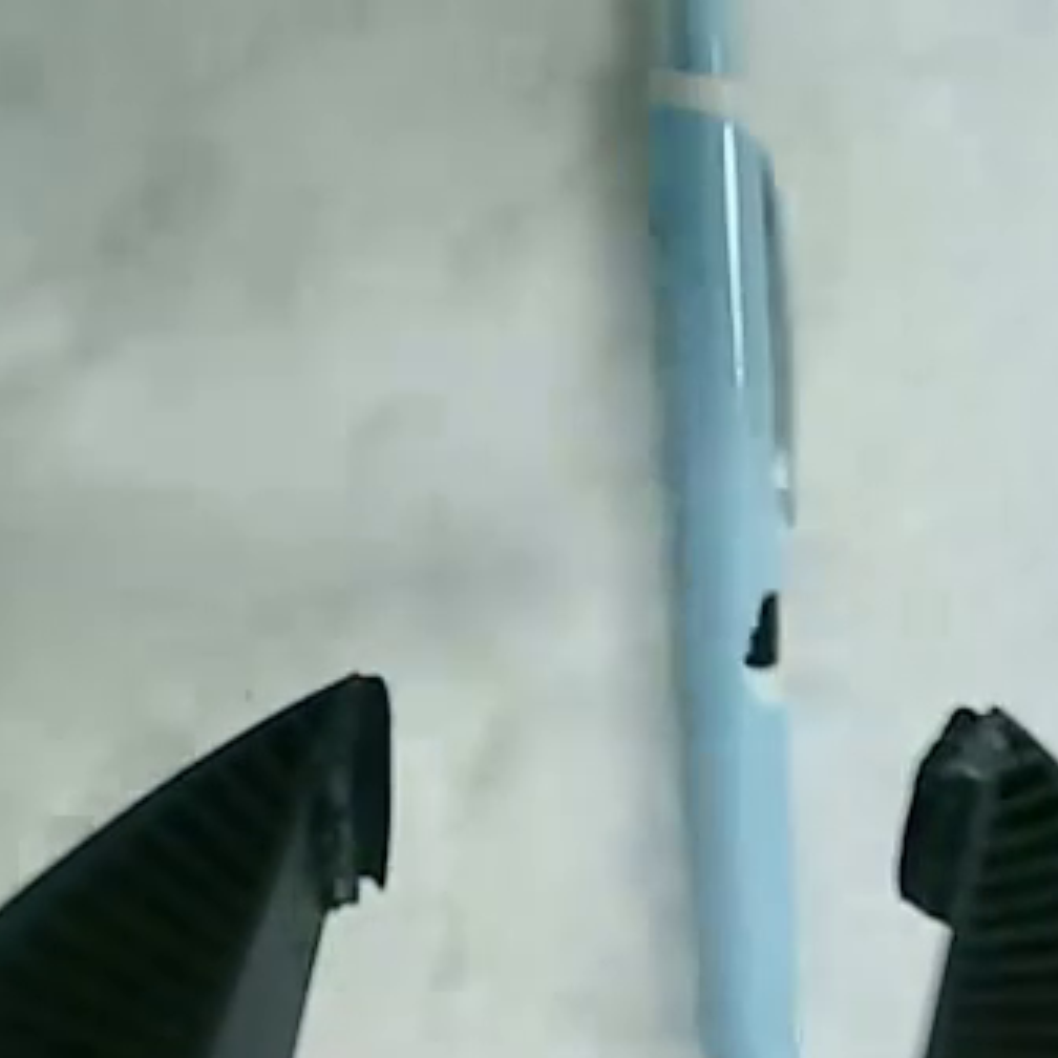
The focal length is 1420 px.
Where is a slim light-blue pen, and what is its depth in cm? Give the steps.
Pixel: (732, 574)
Edges: (670, 568), (783, 561)
Span in pixels = √((783 - 670)² + (568 - 561)²) = 113 px
Actual span ≈ 1.3 cm
Depth = focal length × actual span / span in pixels = 1420 × 1.3 / 113 = 16.3 cm
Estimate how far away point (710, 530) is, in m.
0.157
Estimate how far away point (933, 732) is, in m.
0.170
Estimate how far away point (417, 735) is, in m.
0.167
